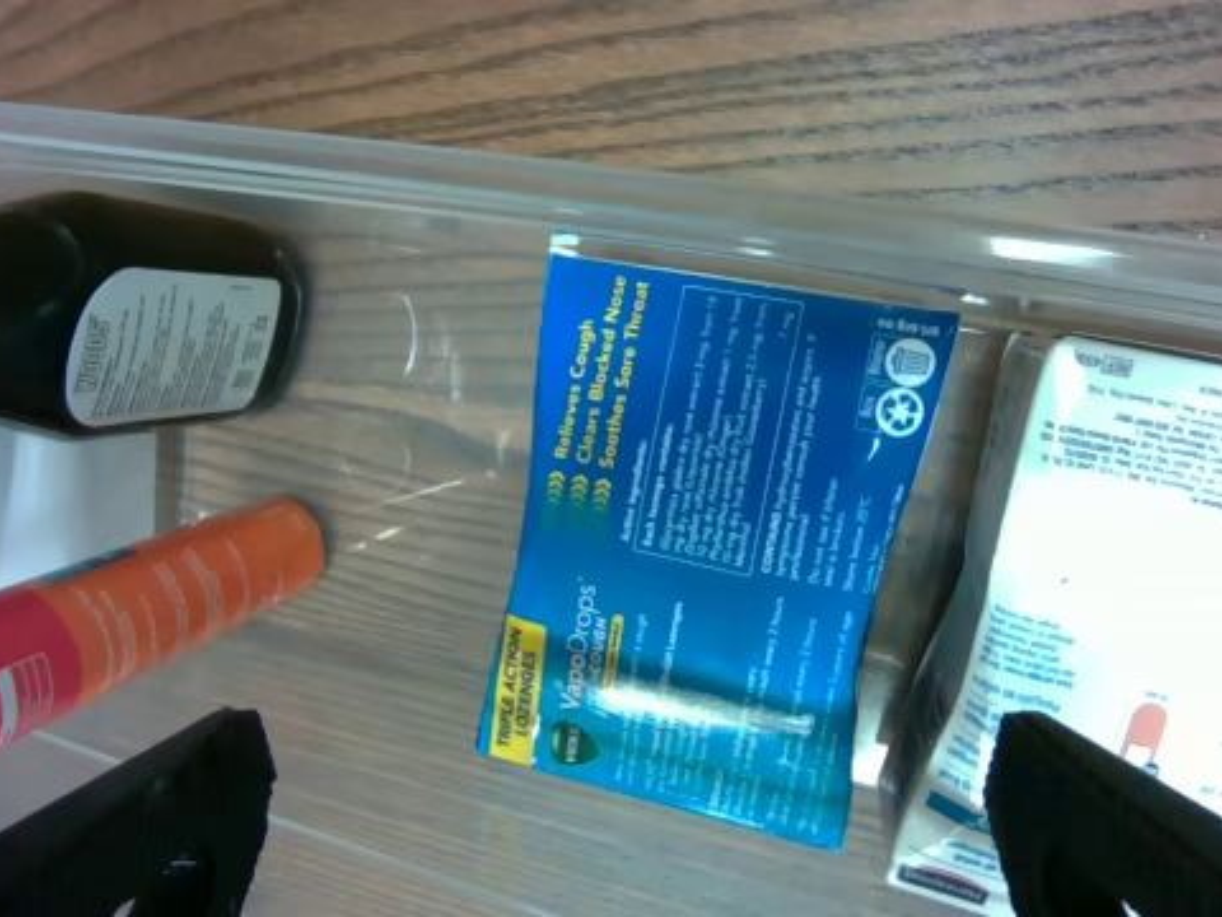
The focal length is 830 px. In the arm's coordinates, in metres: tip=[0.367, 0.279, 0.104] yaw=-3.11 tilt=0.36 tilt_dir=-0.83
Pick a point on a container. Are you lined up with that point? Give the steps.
Container: at (416, 829)
Spot straight below the gripper: (704, 575)
Gap right in the image: about -0.088 m
Gap up in the image: about -0.096 m
Image right, in the arm's axes = (cos(yaw), sin(yaw)) = (cos(-3.11), sin(-3.11)) = (-1.000, -0.032)
Image up, in the arm's axes = (-sin(yaw), cos(yaw)) = (0.032, -1.000)
Move = gap right * image right + gap up * image up = -0.088 * (-1.000, -0.032) + (-0.096) * (0.032, -1.000) = (0.085, 0.099) m
Goal = tip + move = (0.367, 0.279) + (0.085, 0.099) = (0.452, 0.378) m
Distance to move = sqrt(0.085^2 + 0.099^2) = 0.130 m
Lined up (within 0.02 m)? 0.130 >= 0.02, so no
